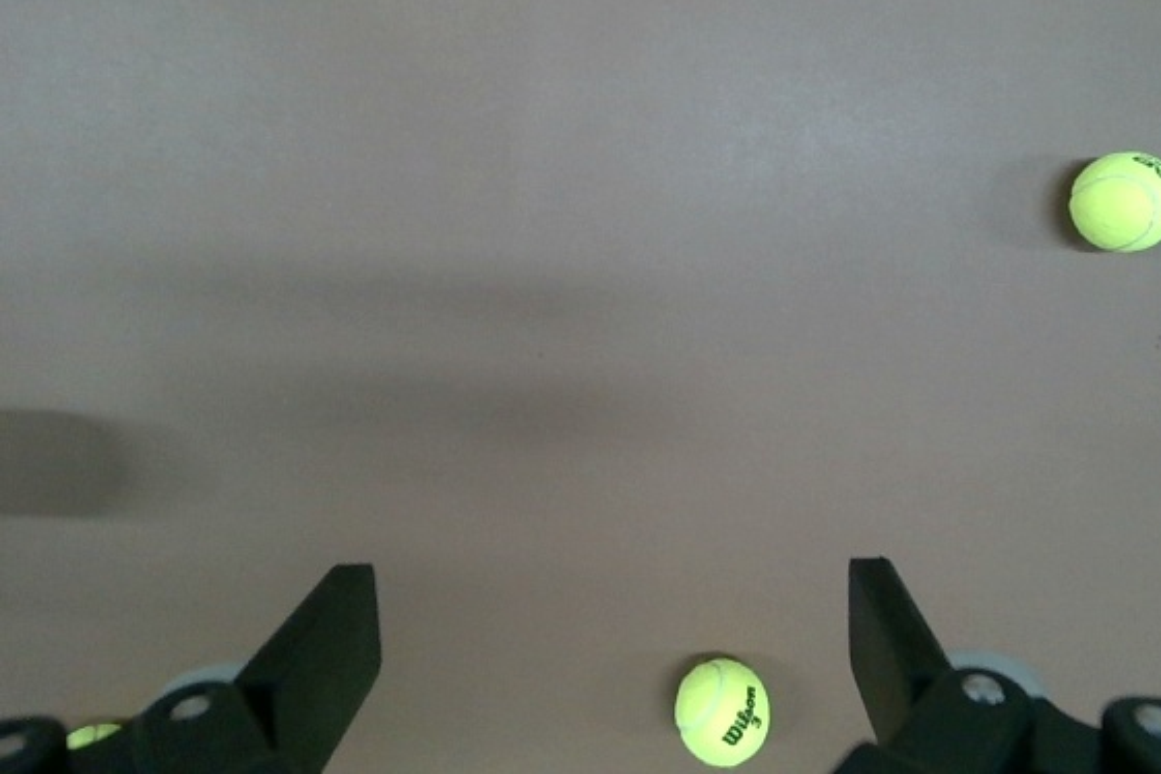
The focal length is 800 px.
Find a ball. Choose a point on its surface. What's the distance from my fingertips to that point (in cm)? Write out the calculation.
Where the fingertips would meet: at (614, 572), depth ≈ 16.4 cm
Ball: at (1128, 203), depth ≈ 50.8 cm
Ahead = object depth - fingertip depth = 50.8 - 16.4 = 34.4 cm
Right of the fingertips ≈ 30.6 cm
Down from the fingertips ≈ -10.9 cm
Total distance = √(ahead² + right² + down²) = √(34.4² + 30.6² + (-10.9)²) = 47.3 cm
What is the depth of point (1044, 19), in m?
0.541
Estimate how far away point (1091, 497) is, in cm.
58.6
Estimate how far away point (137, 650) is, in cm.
60.2
